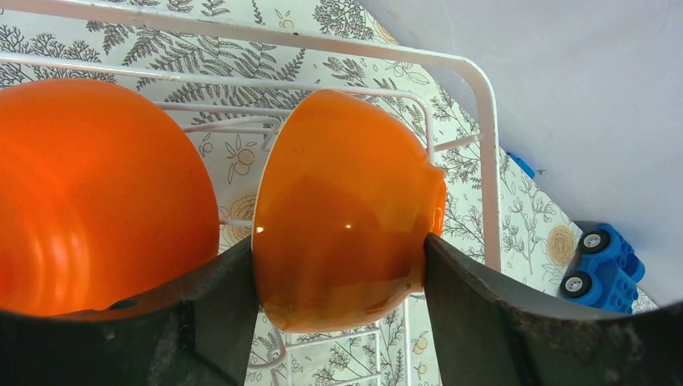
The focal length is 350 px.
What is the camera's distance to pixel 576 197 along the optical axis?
1.087ft

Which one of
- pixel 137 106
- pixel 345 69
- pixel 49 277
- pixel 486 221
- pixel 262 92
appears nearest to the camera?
pixel 49 277

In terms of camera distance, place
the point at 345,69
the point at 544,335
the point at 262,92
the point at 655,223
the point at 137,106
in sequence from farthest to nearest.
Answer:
the point at 655,223 > the point at 345,69 > the point at 262,92 > the point at 137,106 > the point at 544,335

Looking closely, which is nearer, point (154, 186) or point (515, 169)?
point (154, 186)

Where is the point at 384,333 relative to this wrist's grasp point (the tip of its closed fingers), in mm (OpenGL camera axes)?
(31, -85, -113)

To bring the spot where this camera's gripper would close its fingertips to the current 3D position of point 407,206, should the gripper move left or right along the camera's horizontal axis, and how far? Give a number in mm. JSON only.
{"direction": "right", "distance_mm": 23}

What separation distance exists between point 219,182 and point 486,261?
16.4 centimetres

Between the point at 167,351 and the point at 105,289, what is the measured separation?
0.188ft

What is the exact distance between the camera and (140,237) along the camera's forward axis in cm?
11.2

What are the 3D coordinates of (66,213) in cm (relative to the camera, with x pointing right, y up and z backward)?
(-8.2, -0.5, -10.1)

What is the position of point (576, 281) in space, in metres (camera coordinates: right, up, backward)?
(0.218, -0.079, -0.325)

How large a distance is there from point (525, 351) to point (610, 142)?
0.868ft

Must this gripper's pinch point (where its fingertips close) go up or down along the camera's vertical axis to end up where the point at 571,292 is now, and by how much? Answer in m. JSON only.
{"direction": "down", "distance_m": 0.070}

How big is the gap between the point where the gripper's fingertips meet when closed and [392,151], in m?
0.046

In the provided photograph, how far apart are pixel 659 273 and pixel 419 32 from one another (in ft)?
1.141

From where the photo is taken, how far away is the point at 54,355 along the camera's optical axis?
45 mm

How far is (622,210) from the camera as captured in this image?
12.20 inches

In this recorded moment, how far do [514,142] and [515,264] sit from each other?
11.1 centimetres

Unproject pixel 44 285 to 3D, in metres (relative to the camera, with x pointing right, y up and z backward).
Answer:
(-0.087, -0.026, -0.100)

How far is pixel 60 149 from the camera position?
105 millimetres

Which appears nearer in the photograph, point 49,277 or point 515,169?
point 49,277

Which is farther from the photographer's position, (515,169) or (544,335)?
(515,169)

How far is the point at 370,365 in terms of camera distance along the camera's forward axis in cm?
25.6

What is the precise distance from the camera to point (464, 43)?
25.7cm

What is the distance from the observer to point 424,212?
0.127 meters

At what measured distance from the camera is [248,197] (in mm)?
230

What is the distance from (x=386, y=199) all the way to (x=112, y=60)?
193mm
